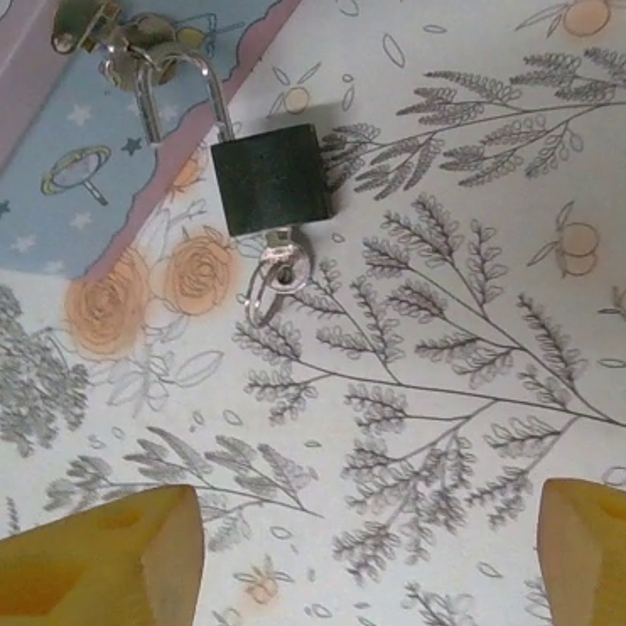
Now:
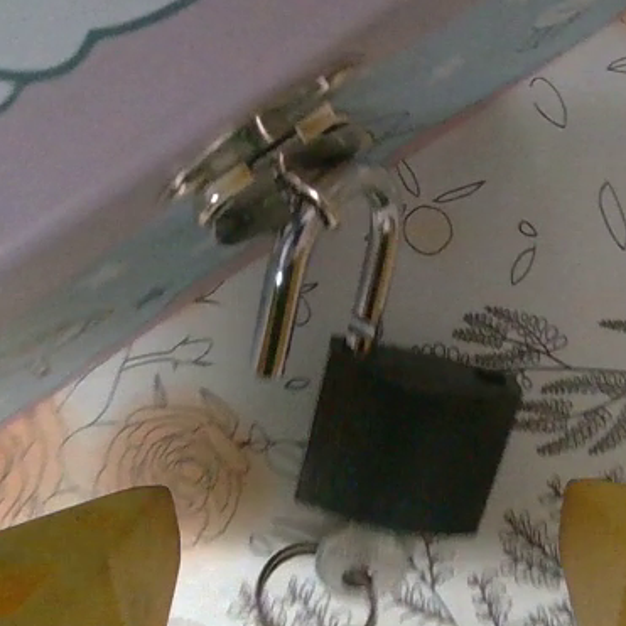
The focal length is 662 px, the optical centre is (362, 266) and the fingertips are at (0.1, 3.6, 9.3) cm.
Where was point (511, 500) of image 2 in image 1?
[364, 231]
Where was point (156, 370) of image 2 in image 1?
[182, 223]
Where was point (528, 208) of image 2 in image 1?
[346, 66]
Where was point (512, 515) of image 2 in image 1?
[367, 241]
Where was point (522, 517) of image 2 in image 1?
[373, 240]
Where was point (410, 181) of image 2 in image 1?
[283, 77]
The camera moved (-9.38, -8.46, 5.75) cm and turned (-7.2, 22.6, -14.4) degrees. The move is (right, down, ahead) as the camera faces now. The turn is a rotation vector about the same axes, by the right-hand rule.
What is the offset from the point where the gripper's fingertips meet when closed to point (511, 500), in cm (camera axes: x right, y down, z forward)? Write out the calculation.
Same point in image 1: (364, 231)
Lens distortion: small
With the camera's turn undone = (364, 231) rotated by (7.2, -22.6, 14.4) degrees = (111, 107)
Parallax in x = 111 - 511 = -400 px
Pixels from centre = 111 - 362 = -251 px
Depth = (focal length * move right - pixels from centre * move ahead) / parallax = (662 * (-9.38) - (-251) * 5.75) / (-400) = (-6209.56 - (-1443.25)) / (-400) = -4766.31 / (-400) = 11.9 cm
Right of the camera = (x - centre x) * depth / focal length = (511 - 362) * 11.9 / 662 = 2.7 cm
Down from the camera = (y - centre y) * depth / focal length = (500 - 266) * 11.9 / 662 = 4.2 cm
From the fingertips = (right, down, depth) - fingertips = (2.7, 4.2, 11.9) - (0.1, 3.6, 9.3) = (2.6, 0.6, 2.6) cm
Is that point where the fingertips would close? no
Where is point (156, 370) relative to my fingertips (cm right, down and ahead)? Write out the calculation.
Same point in image 1: (182, 223)
Lens distortion: small
With the camera's turn undone = (182, 223) rotated by (7.2, -22.6, 14.4) degrees = (-123, 26)
Parallax in y = 26 - 370 = -344 px
Pixels from centre = 26 - 266 = -240 px
Depth = (focal length * move down - pixels from centre * move ahead) / parallax = (662 * (-8.46) - (-240) * 5.75) / (-344) = (-5600.52 - (-1380)) / (-344) = -4220.52 / (-344) = 12.3 cm
Right of the camera = (x - centre x) * depth / focal length = (156 - 362) * 12.3 / 662 = -3.8 cm
Down from the camera = (y - centre y) * depth / focal length = (370 - 266) * 12.3 / 662 = 1.9 cm
From the fingertips = (right, down, depth) - fingertips = (-3.8, 1.9, 12.3) - (0.1, 3.6, 9.3) = (-3.9, -1.7, 3.0) cm
Is that point where the fingertips would close? no
